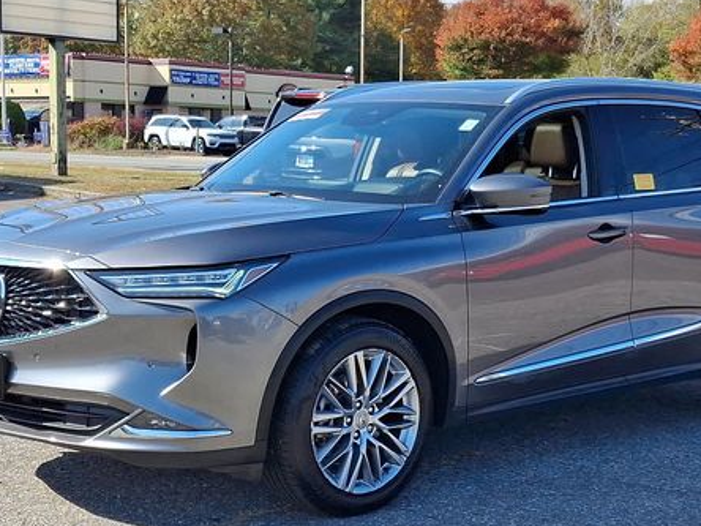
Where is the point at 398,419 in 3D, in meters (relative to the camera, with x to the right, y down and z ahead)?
(0.20, 0.64, 4.79)

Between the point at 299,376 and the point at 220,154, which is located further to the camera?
the point at 220,154

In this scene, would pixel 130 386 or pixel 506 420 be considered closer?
pixel 130 386

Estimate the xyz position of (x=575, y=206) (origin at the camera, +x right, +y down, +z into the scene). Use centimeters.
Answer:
(105, -27, 543)

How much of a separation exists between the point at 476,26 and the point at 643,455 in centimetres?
3991

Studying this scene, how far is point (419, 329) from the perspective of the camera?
488 cm

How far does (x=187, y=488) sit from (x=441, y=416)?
1.13m

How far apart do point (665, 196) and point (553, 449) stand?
54.4 inches

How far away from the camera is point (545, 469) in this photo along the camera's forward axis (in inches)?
211

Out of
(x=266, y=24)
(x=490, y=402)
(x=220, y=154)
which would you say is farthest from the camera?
(x=266, y=24)

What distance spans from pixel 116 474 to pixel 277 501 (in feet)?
2.74

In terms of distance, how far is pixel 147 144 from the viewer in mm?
53511

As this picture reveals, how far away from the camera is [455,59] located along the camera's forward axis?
147 ft

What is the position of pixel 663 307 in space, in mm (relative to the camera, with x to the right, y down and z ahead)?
(1557, 219, 5738)

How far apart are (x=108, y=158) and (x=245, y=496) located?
36.3 meters

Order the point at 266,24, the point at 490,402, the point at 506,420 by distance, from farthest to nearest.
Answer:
the point at 266,24
the point at 506,420
the point at 490,402

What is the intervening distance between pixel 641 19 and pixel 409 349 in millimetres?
50903

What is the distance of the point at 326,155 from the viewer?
5.62 metres

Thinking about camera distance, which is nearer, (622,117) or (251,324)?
(251,324)

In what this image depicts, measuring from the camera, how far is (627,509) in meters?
4.80

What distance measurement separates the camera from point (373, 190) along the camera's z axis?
5188mm

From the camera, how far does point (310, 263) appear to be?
4.46 m

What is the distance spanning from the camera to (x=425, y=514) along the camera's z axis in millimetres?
4720
